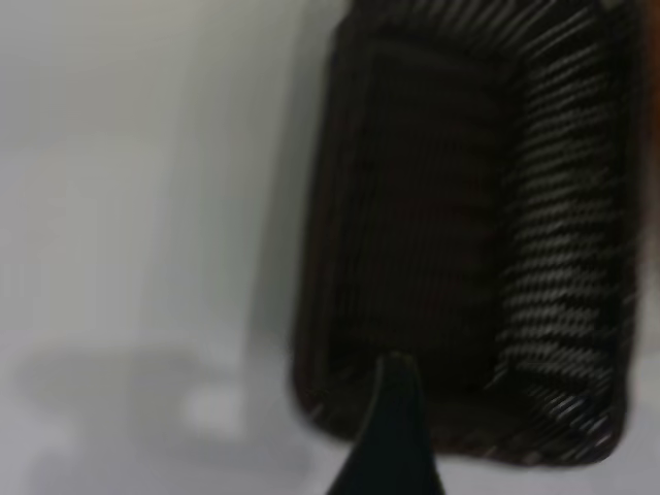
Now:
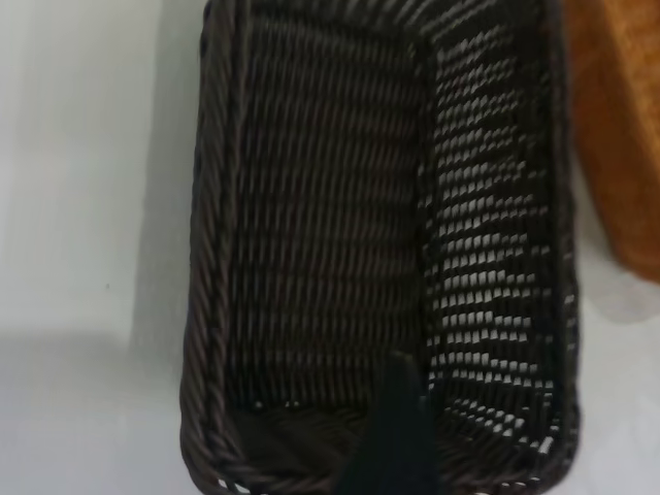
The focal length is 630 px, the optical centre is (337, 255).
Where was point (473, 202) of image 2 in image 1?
[550, 207]
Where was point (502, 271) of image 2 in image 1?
[577, 268]
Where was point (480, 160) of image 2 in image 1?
[560, 169]
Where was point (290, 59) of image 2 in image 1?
[395, 76]
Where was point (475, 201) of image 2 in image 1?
[553, 206]
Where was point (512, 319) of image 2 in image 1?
[582, 311]
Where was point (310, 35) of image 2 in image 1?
[415, 55]
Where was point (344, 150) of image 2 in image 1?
[439, 156]
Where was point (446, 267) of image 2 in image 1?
[526, 264]
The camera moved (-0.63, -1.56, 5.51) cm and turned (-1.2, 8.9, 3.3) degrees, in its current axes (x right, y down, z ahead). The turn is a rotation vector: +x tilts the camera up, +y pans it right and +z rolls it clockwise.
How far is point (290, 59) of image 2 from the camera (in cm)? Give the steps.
In image 1: (395, 76)
Lens distortion: small
Corrected for the turn = (395, 76) rotated by (1.2, -8.9, -3.3) degrees = (286, 62)
Shift in x = 286 - 290 = -4 px, too small to triangulate
Depth by eye ≈ 37.5 cm
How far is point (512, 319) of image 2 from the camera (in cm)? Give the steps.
In image 1: (582, 311)
Lens distortion: small
Corrected for the turn = (582, 311) rotated by (1.2, -8.9, -3.3) degrees = (477, 285)
Shift in x = 477 - 512 = -35 px
Pixels from centre = 477 - 337 = 140 px
Depth = (focal length × move right - pixels from centre × move ahead) / shift = (630 × (-0.63) - 140 × 5.51) / (-35) = (-396.9 - 771.4) / (-35) = -1168.3 / (-35) = 33.4 cm
